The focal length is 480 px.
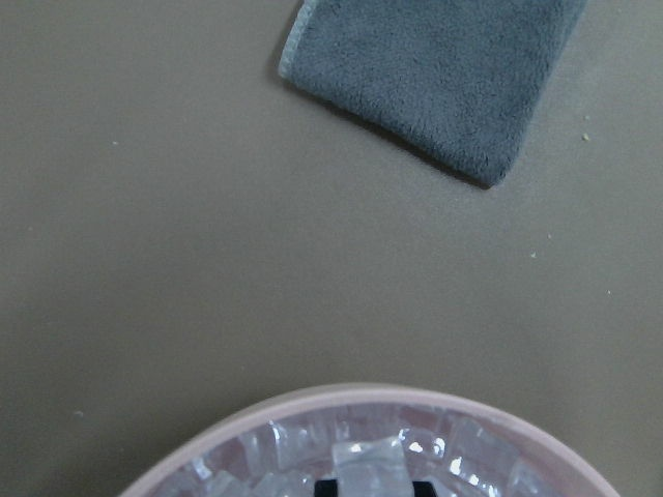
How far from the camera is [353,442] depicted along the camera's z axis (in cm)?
16.9

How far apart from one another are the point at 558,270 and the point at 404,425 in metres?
0.129

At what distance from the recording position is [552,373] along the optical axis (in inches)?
9.69

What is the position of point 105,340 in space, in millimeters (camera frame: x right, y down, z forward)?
(-104, 42, 218)

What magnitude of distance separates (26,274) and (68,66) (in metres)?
0.097

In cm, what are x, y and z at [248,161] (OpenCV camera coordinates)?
(-4.0, -4.1, 22.9)

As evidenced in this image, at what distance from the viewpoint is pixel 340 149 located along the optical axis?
23.4cm

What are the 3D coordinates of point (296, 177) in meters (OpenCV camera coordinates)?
(-0.017, -0.034, 0.231)

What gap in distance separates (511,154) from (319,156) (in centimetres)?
9.2

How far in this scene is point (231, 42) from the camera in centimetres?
22.9

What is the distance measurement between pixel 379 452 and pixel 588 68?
22.3cm

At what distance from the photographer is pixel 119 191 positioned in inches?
8.69

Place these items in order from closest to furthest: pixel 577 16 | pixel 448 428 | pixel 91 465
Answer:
pixel 448 428
pixel 91 465
pixel 577 16

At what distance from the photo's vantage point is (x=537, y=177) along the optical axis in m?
0.248

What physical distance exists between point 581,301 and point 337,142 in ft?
0.496

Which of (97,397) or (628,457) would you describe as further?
(628,457)

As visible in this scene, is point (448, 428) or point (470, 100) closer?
point (448, 428)

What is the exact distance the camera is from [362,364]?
233 millimetres

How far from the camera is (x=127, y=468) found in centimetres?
21.7

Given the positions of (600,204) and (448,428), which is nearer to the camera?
(448,428)

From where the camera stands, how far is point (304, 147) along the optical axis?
0.762 feet

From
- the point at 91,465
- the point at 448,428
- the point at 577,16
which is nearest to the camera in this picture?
the point at 448,428

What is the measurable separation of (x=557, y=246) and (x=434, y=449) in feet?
0.427
